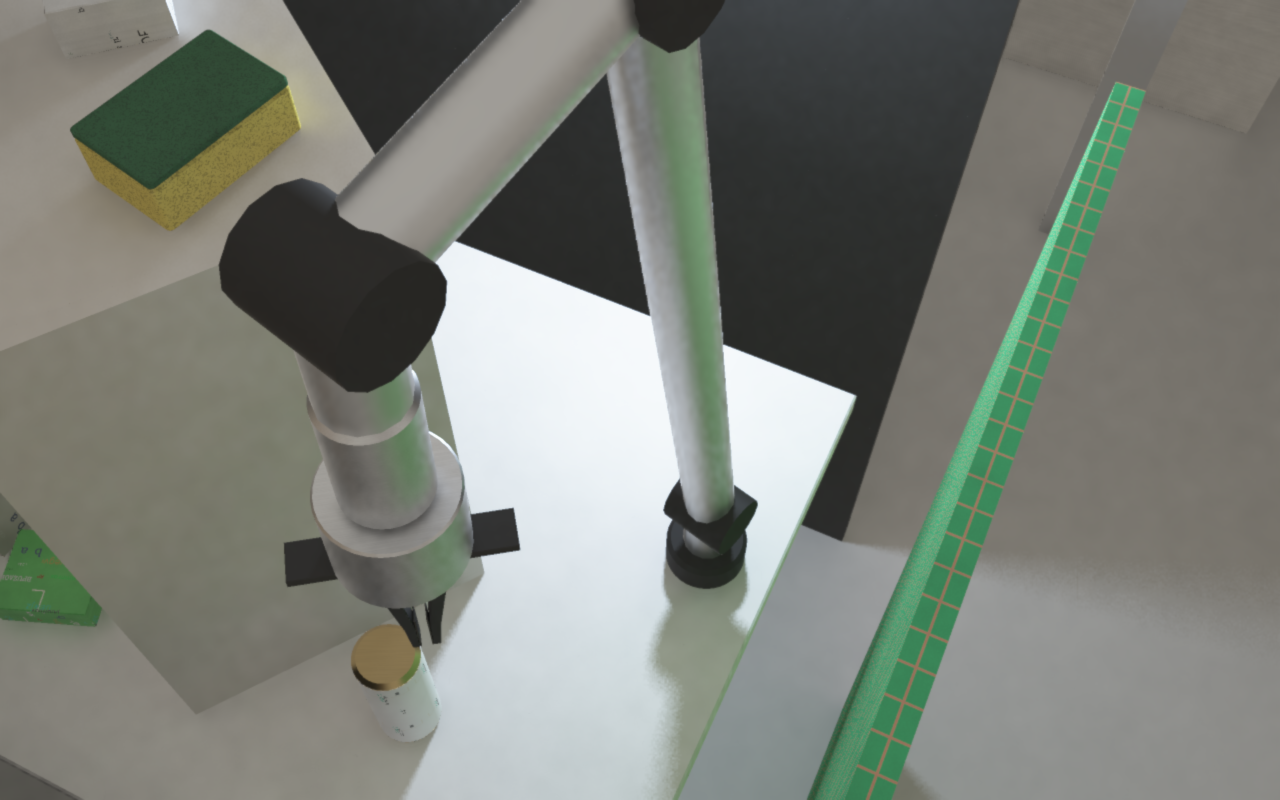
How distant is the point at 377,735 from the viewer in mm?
1065

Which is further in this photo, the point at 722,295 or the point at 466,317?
the point at 722,295

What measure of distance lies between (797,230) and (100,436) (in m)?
0.944

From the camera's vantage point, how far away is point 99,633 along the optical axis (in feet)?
3.644

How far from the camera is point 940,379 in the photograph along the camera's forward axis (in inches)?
88.03

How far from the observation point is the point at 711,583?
1.125m

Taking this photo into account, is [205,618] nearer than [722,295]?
Yes

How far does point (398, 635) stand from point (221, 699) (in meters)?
0.212

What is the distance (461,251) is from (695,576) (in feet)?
1.478

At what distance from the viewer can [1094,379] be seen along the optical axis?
2239 millimetres

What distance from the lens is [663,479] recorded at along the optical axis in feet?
3.928

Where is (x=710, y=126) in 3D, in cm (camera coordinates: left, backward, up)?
(-7.9, -143.7, 30.8)

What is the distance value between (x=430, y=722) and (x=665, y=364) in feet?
1.384

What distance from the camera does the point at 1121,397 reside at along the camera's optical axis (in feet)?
7.281

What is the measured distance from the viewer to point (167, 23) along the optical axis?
0.771 meters

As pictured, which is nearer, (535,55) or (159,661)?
(535,55)

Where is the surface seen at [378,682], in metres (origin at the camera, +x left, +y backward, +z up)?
(0.195, -0.951, -0.211)
